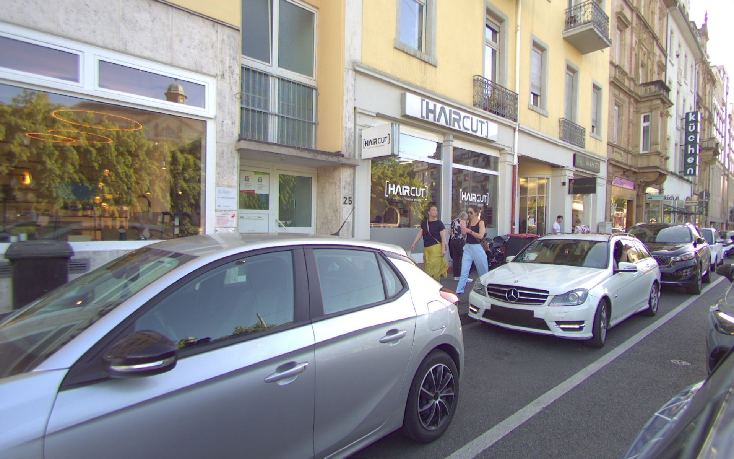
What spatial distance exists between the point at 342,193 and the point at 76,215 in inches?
312

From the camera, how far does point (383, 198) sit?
1565 centimetres

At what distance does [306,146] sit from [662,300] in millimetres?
8063

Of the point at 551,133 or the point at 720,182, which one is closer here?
the point at 551,133

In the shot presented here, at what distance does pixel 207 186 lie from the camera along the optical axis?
6.01 m

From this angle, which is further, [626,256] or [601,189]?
[601,189]

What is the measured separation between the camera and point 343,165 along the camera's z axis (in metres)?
7.71

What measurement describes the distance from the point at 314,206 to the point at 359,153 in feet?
4.88

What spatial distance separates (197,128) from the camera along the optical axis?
22.5 feet

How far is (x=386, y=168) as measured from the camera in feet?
51.6

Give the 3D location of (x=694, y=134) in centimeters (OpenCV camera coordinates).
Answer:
(2526, -665, 2887)

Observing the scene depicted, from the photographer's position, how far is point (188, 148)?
7.32 m

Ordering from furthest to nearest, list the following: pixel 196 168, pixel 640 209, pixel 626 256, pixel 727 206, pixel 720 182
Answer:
1. pixel 727 206
2. pixel 720 182
3. pixel 640 209
4. pixel 196 168
5. pixel 626 256

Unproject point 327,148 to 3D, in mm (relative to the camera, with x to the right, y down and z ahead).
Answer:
(-726, -1558, 8006)

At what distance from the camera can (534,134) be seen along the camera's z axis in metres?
13.1

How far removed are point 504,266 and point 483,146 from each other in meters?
6.37

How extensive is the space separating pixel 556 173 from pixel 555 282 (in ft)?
39.8

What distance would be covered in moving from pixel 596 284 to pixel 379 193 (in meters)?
11.1

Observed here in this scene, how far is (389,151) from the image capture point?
290 inches

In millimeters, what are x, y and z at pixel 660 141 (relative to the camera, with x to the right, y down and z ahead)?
(16091, -4340, 20477)

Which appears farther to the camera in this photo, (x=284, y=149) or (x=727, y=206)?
(x=727, y=206)

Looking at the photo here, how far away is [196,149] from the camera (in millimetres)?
6999

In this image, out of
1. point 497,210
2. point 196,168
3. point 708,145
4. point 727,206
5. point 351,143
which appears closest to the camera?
point 196,168
